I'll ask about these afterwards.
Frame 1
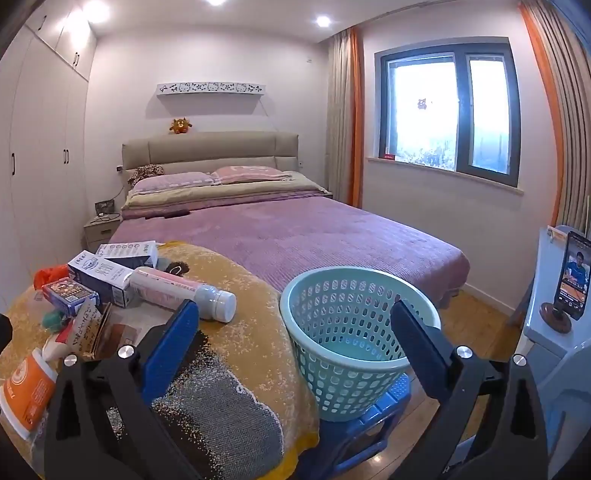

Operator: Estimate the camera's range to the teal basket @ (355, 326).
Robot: Approximately 49.9 centimeters
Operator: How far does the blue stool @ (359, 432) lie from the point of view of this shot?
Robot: Approximately 36.2 centimeters
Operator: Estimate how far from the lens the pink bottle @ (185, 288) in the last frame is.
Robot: Approximately 27.1 centimeters
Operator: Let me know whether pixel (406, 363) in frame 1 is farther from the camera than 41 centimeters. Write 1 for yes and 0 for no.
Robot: 0
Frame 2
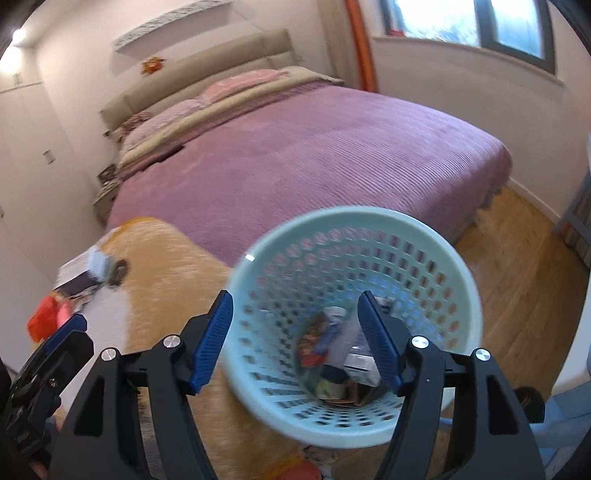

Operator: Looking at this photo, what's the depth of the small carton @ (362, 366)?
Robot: Approximately 25.8 centimeters
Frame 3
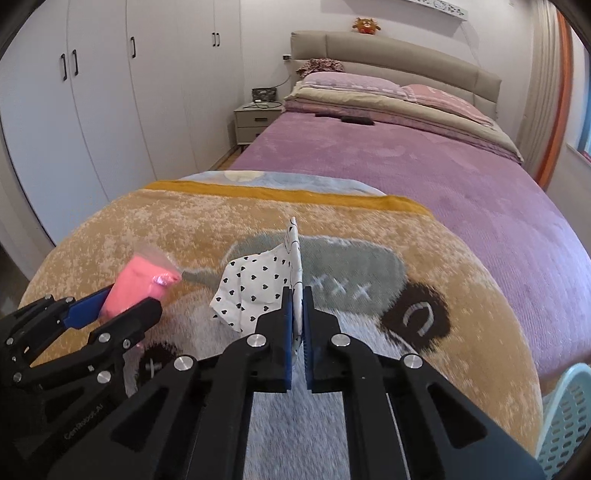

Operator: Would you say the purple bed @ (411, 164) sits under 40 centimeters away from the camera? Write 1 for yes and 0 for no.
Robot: 0
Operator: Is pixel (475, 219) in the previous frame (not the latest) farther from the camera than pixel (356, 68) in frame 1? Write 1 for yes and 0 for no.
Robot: 0
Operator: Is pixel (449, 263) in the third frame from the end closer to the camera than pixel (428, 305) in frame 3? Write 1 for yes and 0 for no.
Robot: 0
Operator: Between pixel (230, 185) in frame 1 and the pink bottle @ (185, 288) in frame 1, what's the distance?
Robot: Approximately 160.4 centimeters
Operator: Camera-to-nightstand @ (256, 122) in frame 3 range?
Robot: Approximately 179.3 centimeters
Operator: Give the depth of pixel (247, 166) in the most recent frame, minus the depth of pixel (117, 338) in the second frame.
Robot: 51.8 centimeters
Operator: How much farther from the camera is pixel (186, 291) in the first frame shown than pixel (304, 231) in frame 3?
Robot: 6.8 centimeters
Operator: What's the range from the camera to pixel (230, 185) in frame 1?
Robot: Approximately 175.1 centimeters
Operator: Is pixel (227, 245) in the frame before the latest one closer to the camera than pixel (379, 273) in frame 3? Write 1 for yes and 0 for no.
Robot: 0
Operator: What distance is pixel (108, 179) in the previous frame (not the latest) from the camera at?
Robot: Approximately 173.9 centimeters
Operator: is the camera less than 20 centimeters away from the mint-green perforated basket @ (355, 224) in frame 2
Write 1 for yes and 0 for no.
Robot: 0
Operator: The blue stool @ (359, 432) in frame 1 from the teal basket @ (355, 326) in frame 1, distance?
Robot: Approximately 25.7 centimeters
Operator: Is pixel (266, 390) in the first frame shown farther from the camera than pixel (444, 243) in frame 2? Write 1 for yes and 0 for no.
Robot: 0
